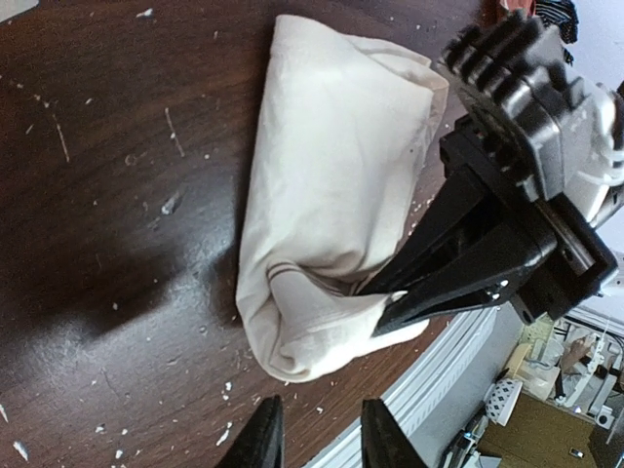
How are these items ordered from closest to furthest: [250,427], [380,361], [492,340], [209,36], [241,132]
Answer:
[250,427] → [209,36] → [241,132] → [380,361] → [492,340]

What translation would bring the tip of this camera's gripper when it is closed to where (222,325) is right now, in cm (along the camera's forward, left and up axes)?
(4.3, 4.4, 1.7)

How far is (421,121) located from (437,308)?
104 mm

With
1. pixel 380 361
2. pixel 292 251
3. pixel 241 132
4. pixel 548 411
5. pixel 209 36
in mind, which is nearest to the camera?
pixel 209 36

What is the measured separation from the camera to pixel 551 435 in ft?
6.302

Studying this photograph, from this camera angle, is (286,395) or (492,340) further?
(492,340)

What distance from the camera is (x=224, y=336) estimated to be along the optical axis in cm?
13.8

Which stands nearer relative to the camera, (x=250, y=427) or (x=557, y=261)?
(x=250, y=427)

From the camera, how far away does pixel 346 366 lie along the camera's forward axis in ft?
0.690

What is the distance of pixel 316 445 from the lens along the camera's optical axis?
0.217 metres

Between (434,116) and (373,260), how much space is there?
0.317 feet

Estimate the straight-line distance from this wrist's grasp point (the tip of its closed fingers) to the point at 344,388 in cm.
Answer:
13.4

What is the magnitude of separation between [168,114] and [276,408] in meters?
0.100

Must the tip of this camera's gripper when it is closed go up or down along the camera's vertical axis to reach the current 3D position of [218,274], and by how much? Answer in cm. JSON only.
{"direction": "up", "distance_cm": 4.0}

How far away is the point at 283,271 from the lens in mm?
138

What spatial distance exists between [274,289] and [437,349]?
248 mm

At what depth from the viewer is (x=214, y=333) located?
0.441 feet

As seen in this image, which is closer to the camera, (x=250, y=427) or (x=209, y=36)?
(x=250, y=427)

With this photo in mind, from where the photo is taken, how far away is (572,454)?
1.692 meters

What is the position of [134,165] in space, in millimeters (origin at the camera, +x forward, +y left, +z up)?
(96, 63, 26)

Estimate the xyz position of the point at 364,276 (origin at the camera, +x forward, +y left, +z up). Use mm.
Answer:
(171, -23, -17)

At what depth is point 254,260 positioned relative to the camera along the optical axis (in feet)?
0.439

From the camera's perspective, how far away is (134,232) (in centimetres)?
10.2

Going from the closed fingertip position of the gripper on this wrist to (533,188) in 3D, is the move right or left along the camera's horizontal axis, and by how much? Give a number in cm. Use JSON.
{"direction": "right", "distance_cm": 6.2}

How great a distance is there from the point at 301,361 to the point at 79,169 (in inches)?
4.20

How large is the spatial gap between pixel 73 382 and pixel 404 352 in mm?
241

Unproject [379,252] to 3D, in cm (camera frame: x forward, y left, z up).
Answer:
(17.5, -3.2, -0.5)
